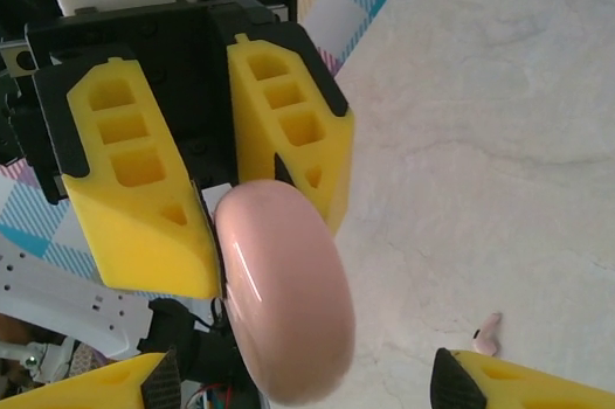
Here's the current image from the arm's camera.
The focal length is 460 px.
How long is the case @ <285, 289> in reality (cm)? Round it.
5 cm

